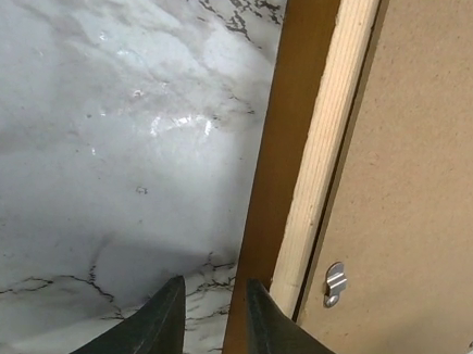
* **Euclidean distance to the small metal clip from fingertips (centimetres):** 5
